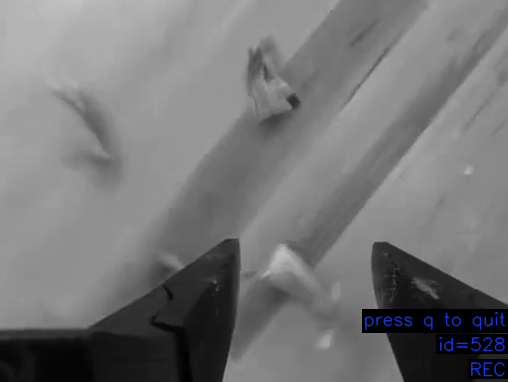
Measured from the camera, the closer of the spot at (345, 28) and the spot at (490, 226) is the spot at (490, 226).
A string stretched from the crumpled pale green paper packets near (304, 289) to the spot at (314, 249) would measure twenty-two millimetres.
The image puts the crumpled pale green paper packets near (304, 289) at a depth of one hundred ninety-three millimetres.
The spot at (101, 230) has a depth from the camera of two hundred fourteen millimetres.
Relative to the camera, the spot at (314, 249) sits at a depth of one hundred ninety-seven millimetres.
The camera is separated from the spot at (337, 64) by two hundred fifteen millimetres.
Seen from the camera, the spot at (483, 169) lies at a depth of one hundred ninety-three millimetres.
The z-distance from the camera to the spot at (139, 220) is two hundred twelve millimetres.
